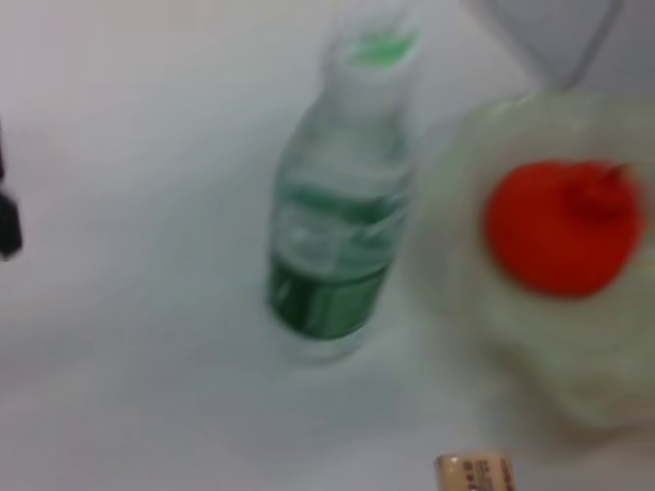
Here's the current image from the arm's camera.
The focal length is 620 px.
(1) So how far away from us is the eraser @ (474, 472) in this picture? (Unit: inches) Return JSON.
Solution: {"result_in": 12.1}
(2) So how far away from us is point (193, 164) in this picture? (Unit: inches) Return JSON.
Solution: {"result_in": 15.7}
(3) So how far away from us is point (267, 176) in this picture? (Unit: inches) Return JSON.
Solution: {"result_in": 15.7}
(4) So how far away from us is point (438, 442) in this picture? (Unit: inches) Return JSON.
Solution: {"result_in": 12.4}
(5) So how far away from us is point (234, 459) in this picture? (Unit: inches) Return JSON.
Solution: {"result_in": 11.7}
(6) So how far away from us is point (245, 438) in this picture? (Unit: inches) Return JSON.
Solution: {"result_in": 12.0}
